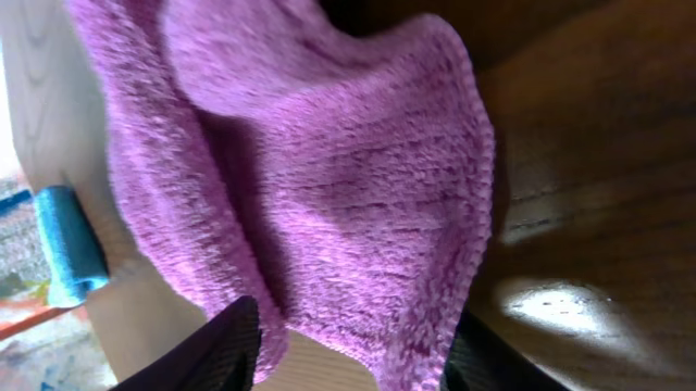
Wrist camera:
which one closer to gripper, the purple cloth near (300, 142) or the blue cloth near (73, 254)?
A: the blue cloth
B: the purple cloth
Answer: B
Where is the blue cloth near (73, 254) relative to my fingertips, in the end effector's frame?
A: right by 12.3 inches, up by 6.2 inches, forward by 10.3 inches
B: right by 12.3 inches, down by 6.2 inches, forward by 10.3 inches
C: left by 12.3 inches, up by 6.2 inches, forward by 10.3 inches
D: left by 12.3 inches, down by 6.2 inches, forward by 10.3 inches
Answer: D
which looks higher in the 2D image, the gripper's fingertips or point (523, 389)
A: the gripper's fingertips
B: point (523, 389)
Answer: A
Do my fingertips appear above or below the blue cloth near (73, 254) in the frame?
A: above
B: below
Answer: B
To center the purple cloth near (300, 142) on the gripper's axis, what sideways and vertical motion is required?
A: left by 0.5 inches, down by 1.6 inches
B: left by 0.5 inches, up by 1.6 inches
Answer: B
